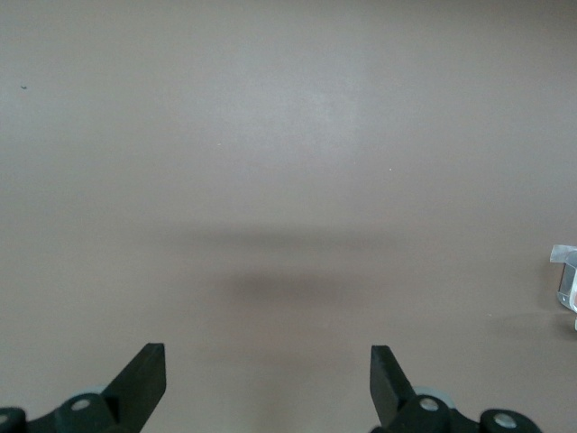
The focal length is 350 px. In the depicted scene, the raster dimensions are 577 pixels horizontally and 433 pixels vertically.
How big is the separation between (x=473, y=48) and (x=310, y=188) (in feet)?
1.067

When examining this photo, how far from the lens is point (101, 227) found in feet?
1.875

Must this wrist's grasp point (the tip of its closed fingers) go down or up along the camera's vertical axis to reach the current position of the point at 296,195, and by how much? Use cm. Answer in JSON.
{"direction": "up", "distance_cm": 10.2}

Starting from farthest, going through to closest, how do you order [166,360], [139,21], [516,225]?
[166,360]
[516,225]
[139,21]

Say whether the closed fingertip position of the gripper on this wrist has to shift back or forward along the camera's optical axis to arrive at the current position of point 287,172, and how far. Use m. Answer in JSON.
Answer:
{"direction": "forward", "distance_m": 0.392}

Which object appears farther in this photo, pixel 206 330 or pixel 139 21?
pixel 206 330

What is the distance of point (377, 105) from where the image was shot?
0.538m

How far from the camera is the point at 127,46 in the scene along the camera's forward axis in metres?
0.525

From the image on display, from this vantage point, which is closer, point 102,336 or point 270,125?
point 270,125

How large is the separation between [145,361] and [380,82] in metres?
0.516

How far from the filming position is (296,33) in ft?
1.710

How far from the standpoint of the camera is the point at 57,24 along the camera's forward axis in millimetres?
520

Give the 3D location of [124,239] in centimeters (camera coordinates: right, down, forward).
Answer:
(-27.5, 3.2, 57.5)

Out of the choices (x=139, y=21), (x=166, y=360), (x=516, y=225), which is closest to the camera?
(x=139, y=21)

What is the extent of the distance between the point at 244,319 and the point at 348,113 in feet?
1.246

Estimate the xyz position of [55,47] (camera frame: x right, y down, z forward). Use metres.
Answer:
(-0.358, -0.262, 0.525)

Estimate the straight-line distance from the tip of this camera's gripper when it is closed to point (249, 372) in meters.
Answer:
0.499

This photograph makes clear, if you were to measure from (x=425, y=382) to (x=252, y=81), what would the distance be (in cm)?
58.9

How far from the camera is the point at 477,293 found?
0.590 m

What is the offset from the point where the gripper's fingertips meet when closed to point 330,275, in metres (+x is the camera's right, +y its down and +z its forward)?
(0.076, 0.030, 0.420)

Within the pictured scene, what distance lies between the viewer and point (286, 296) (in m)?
0.590

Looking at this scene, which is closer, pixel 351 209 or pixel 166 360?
pixel 351 209

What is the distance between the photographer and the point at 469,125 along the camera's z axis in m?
0.543

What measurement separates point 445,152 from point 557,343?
39.4 centimetres

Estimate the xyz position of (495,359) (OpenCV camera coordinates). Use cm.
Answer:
(35.9, 24.5, 60.9)

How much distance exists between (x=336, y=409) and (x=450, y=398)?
0.205 metres

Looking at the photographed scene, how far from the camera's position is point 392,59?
1.729 feet
